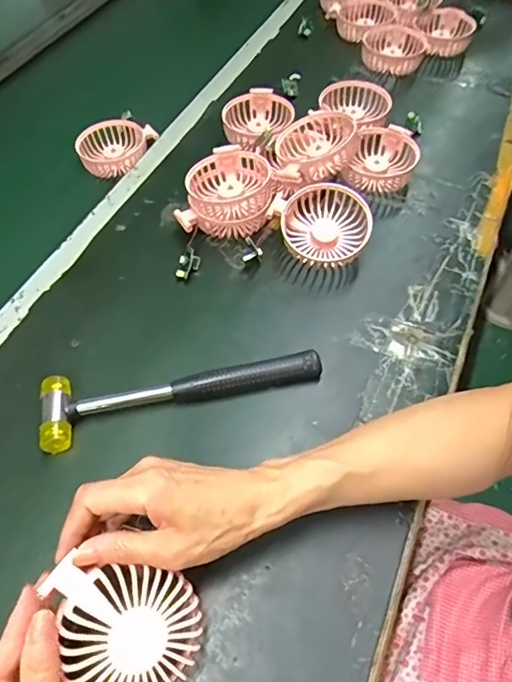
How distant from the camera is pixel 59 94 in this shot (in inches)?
39.14

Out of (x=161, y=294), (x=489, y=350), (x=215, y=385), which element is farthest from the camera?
(x=489, y=350)

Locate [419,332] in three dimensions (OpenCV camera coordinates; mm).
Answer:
(152, -8, 473)

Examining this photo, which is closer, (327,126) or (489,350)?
(327,126)

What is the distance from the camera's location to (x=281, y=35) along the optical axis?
31.94 inches

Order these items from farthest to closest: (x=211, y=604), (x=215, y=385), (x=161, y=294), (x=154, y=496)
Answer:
(x=161, y=294) > (x=215, y=385) > (x=211, y=604) > (x=154, y=496)

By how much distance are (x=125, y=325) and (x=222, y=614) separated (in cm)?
27.0

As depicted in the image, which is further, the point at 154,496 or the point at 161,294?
the point at 161,294

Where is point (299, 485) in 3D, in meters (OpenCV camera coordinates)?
(0.029, 0.096, 0.337)

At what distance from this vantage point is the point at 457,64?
0.73 meters

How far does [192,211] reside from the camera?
0.53 meters

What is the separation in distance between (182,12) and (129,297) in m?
0.92

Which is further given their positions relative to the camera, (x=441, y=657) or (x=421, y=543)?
(x=421, y=543)

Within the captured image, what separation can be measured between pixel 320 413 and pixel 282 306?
0.12 m

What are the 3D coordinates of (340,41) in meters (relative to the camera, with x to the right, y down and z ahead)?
(0.128, -0.454, 0.768)

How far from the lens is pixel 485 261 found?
527 mm

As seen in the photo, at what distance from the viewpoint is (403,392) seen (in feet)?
1.45

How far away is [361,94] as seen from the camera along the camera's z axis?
0.67 m

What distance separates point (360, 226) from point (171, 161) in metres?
0.25

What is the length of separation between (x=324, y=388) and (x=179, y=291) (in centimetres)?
17.8

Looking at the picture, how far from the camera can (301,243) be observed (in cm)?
53.5

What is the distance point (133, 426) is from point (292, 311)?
0.19 metres

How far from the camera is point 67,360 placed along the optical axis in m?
0.47
